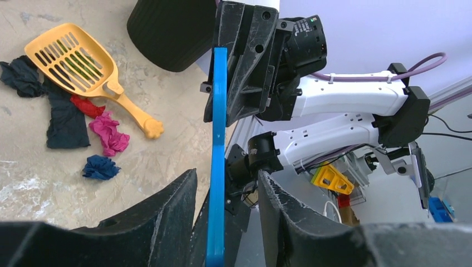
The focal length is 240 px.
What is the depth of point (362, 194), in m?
2.63
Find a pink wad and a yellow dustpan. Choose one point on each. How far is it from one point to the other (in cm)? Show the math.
Pink wad: pixel (115, 140), depth: about 39.0 cm
Yellow dustpan: pixel (66, 53), depth: about 39.9 cm
Offset across the image: about 17.2 cm
Depth offset = 39.9 - 39.0 = 0.9 cm
Total distance = sqrt(offset across the image^2 + depth offset^2) = sqrt(17.2^2 + 0.9^2) = 17.2 cm
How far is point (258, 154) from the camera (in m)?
0.51
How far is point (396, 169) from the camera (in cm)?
77.0
